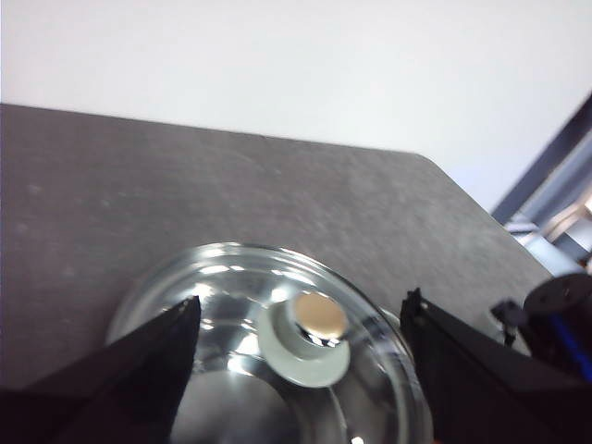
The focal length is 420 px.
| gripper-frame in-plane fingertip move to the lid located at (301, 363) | left: 0.2 cm and down: 10.8 cm |
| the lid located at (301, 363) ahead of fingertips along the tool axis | 11.6 cm |
